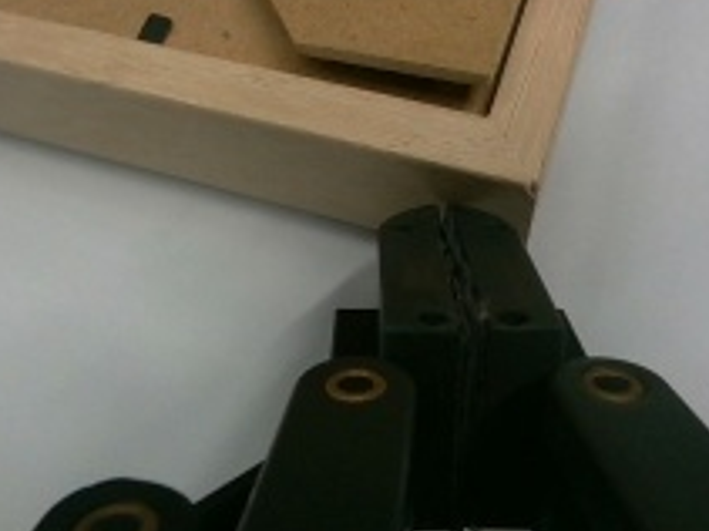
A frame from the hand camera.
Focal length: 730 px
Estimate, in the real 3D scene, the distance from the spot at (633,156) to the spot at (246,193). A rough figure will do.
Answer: Approximately 69 millimeters.
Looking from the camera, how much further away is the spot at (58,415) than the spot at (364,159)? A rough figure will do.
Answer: Approximately 21 millimeters.
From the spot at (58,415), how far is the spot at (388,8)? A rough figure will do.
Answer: Approximately 82 millimeters.
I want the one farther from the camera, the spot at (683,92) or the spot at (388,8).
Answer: The spot at (683,92).
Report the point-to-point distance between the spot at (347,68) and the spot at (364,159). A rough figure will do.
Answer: Approximately 23 millimeters.
